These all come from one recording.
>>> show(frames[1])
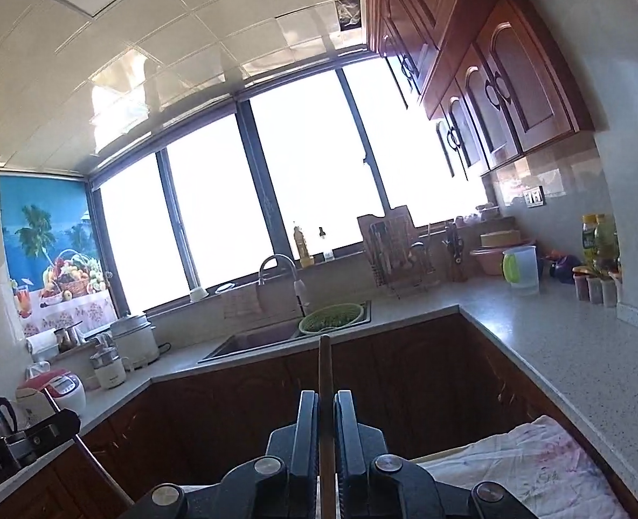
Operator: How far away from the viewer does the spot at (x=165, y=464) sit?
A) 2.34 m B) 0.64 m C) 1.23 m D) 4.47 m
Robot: C
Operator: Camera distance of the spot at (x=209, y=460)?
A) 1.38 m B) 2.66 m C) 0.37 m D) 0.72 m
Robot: A
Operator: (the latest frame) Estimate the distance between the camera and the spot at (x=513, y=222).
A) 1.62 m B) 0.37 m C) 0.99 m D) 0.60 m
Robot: A
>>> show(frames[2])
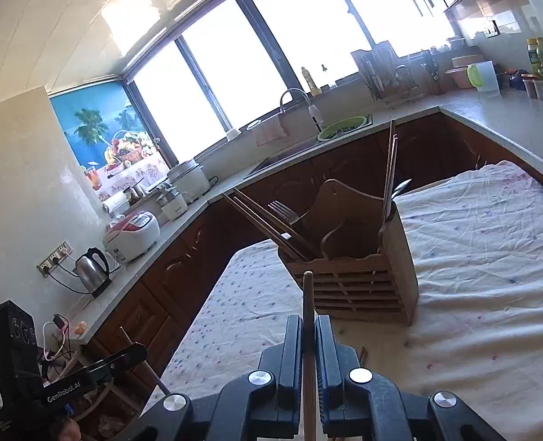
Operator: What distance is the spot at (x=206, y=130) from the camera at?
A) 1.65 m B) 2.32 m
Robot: B
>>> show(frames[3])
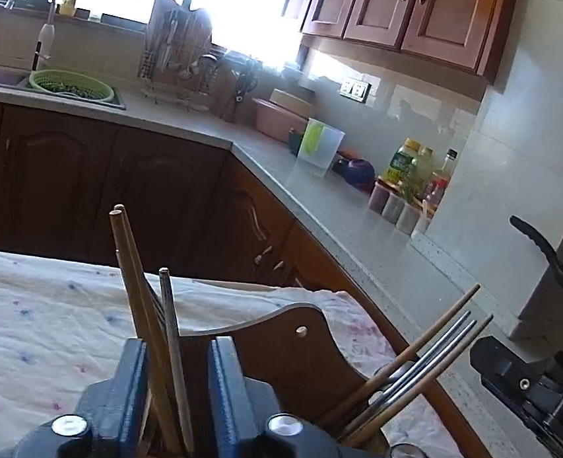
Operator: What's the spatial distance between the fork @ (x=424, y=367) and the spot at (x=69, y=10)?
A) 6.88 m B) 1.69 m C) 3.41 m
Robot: B
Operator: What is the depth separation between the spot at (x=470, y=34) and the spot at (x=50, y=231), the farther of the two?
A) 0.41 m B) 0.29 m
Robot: B
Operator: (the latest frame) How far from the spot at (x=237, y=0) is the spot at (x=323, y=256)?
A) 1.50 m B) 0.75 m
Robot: A
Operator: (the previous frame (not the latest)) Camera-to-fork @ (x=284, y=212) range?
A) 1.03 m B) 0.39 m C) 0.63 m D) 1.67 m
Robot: B
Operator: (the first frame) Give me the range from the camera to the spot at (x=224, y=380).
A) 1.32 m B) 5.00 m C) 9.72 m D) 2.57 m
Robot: A
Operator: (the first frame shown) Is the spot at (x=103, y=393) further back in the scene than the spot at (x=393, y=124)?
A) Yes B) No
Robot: B
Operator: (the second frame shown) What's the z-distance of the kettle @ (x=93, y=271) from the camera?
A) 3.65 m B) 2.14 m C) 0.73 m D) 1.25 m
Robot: D
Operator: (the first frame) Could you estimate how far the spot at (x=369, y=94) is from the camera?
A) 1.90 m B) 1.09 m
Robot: A
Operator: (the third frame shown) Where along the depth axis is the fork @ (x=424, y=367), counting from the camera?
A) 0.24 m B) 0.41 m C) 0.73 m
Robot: A
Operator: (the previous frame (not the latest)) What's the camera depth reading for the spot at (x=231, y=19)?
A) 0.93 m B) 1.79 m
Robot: B
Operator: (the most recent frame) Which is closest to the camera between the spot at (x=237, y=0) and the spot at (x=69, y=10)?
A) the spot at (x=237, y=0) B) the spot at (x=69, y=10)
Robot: B
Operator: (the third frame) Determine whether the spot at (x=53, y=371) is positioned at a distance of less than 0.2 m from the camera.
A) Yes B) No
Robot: B
